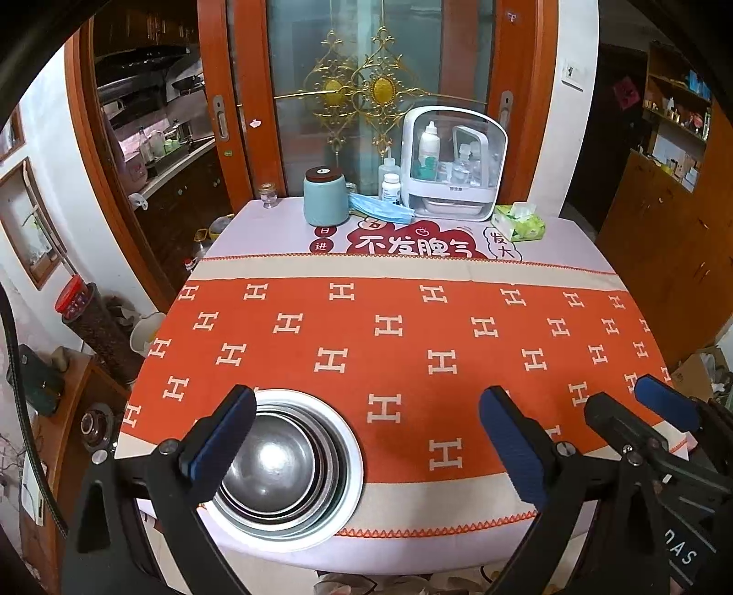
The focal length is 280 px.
pixel column 429, row 148 range from camera ... 594 millimetres.
larger camera distance pixel column 411, row 286 or pixel column 192, row 140 ... Pixel column 192, row 140.
pixel column 411, row 286 ↔ pixel column 196, row 149 distance ... 1811 millimetres.
closer one (pixel column 569, row 419, pixel column 196, row 149) ... Pixel column 569, row 419.
pixel column 449, row 462 z distance from camera ... 322 millimetres.
pixel column 339, row 313 observed depth ... 495 millimetres.
